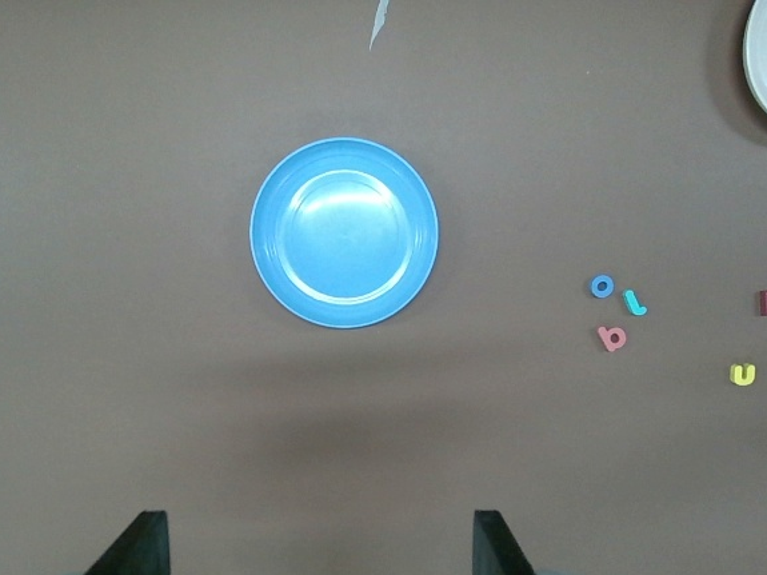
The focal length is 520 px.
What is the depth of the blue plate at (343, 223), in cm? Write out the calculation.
Real size: about 19.8 cm
Edge pixels: (344, 138), (344, 327)
Apparent size = 327 - 138 = 189 px
Depth = focal length * real size / apparent size = 520 * 19.8 / 189 = 54.5 cm
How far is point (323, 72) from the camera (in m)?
0.539
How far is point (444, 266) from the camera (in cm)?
57.1
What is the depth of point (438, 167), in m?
0.554
